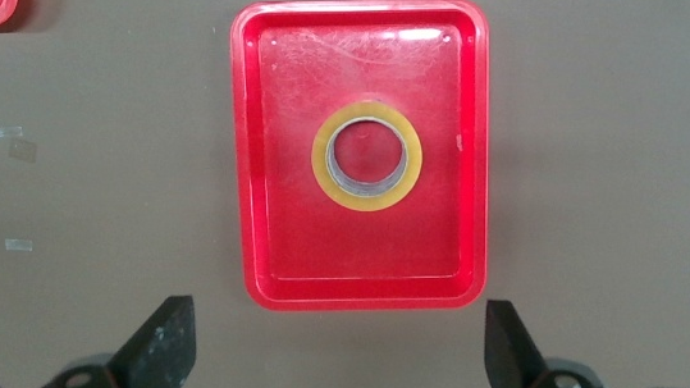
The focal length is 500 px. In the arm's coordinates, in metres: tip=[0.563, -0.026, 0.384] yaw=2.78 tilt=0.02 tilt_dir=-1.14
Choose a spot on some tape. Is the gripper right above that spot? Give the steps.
Tape: at (355, 194)
Where the gripper would land: (370, 150)
Offset right in the image ≈ -0.015 m
Offset up in the image ≈ -0.038 m
Image right, in the arm's axes = (cos(yaw), sin(yaw)) = (cos(2.78), sin(2.78)) = (-0.935, 0.354)
Image up, in the arm's axes = (-sin(yaw), cos(yaw)) = (-0.354, -0.935)
Move = offset right * image right + offset up * image up = -0.015 * (-0.935, 0.354) + (-0.038) * (-0.354, -0.935) = (0.027, 0.030) m
Target = tip + move = (0.563, -0.026) + (0.027, 0.030) = (0.590, 0.004) m
Distance to move = sqrt(0.027^2 + 0.030^2) = 0.040 m
Lined up (within 0.02 m)? 0.040 >= 0.02, so no
